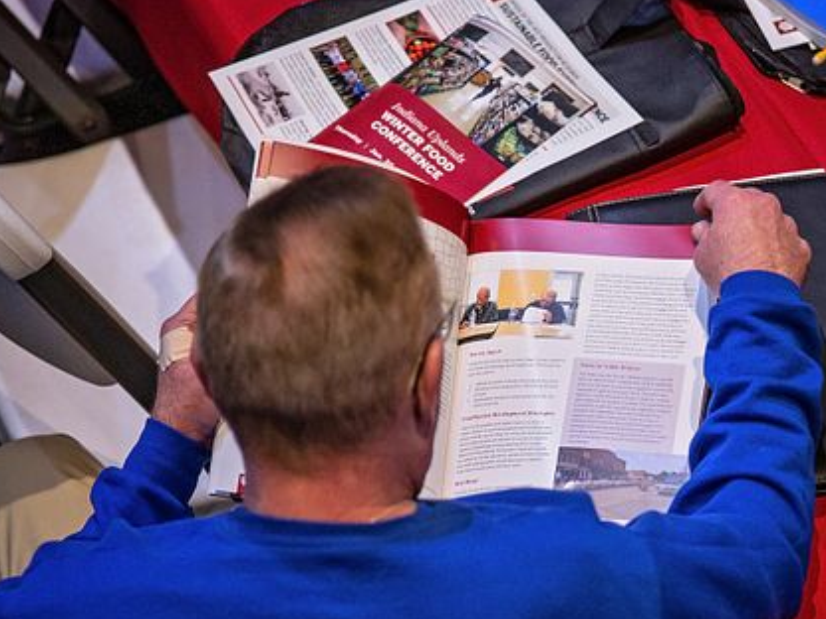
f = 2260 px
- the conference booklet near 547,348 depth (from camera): 171.8 centimeters
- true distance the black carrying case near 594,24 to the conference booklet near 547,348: 36.6 centimeters
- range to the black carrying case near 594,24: 194.6 centimeters
